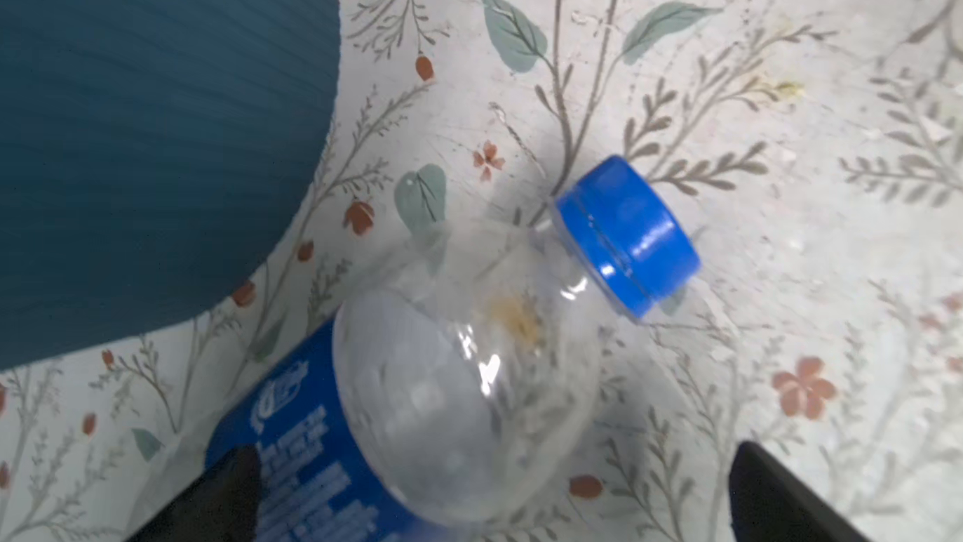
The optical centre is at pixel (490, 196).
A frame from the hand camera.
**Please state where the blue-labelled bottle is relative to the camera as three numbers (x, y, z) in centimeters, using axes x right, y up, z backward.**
-1.4, -3.8, -9.0

